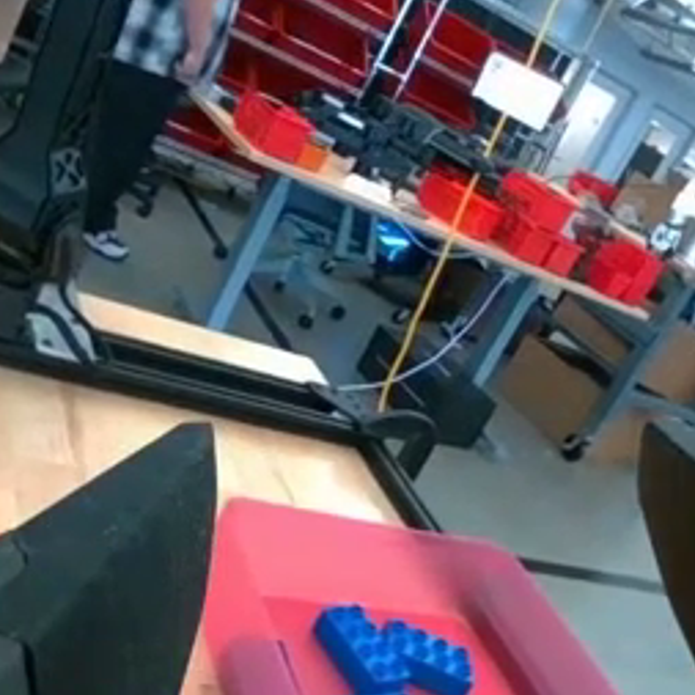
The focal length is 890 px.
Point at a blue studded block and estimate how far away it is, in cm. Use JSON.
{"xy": [347, 633], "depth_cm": 56.3}
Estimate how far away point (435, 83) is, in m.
4.955
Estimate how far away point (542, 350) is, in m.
4.066
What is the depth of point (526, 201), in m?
3.057
